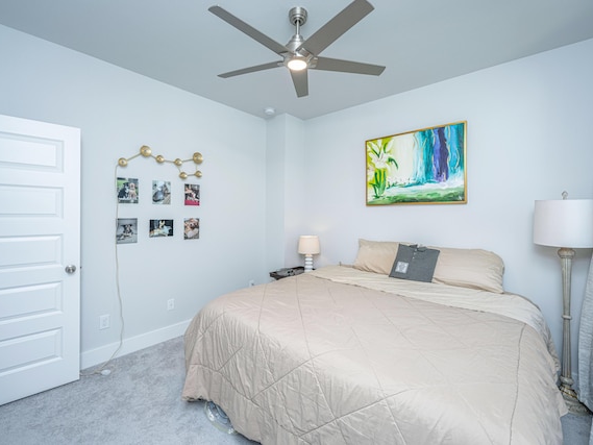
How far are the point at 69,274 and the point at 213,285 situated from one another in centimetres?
142

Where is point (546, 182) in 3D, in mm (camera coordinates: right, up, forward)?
(2004, 317, 2196)

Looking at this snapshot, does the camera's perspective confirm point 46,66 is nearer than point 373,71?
No

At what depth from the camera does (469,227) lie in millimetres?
2540

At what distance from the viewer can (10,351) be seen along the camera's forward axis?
1.85m

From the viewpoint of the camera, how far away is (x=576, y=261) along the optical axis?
6.81 feet

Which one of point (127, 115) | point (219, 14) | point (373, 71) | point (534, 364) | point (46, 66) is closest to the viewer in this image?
point (534, 364)

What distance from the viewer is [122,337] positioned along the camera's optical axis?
251 cm

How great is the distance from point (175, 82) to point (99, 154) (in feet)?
3.41

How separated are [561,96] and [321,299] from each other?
2.44 metres

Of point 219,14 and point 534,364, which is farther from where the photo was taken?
point 219,14

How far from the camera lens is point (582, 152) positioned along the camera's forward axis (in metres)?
2.06

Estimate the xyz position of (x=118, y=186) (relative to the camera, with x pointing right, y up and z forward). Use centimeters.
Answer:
(-163, 33, 246)

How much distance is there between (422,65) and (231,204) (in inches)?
96.7

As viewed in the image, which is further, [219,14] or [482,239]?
[482,239]

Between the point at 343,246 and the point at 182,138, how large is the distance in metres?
2.24

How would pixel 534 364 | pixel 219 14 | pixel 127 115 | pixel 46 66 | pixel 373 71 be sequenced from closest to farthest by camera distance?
1. pixel 534 364
2. pixel 219 14
3. pixel 373 71
4. pixel 46 66
5. pixel 127 115

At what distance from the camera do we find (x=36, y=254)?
1.95m

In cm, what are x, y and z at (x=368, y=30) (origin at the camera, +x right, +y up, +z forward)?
(51, 136, 193)

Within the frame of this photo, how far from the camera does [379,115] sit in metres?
3.10

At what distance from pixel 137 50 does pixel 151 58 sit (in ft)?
0.42

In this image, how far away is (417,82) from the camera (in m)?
2.72

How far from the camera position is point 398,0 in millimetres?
1670
